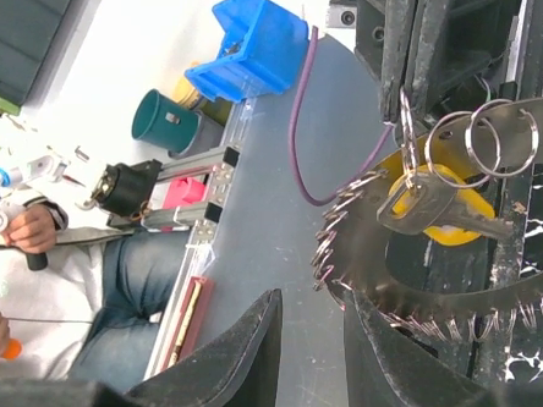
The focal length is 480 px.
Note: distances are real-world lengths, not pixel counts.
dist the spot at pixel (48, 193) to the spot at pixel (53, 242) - 17.1 centimetres.
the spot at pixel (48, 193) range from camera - 103.6 centimetres.
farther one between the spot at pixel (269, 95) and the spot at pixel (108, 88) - The spot at pixel (108, 88).
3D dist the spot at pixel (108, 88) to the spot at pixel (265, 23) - 170.0 centimetres.
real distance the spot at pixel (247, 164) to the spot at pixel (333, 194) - 31.0 centimetres.
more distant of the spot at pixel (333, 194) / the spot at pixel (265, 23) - The spot at pixel (265, 23).
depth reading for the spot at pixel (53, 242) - 90.6 centimetres.
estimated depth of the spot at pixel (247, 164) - 85.2 centimetres.
